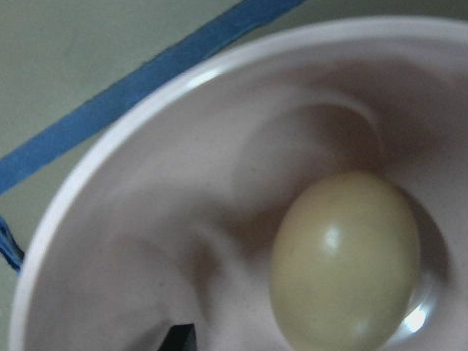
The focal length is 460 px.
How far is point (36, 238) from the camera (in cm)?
15.9
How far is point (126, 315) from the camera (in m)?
0.152
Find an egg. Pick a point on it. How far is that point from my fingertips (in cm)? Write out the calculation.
Where the fingertips would meet: pixel (334, 335), depth ≈ 16.0 cm
Egg: pixel (346, 254), depth ≈ 12.7 cm
Ahead = object depth - fingertip depth = 12.7 - 16.0 = -3.3 cm
Right of the fingertips ≈ 0.1 cm
Down from the fingertips ≈ -3.4 cm
Total distance = √(ahead² + right² + down²) = √((-3.3)² + 0.1² + (-3.4)²) = 4.7 cm
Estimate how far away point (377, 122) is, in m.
0.147
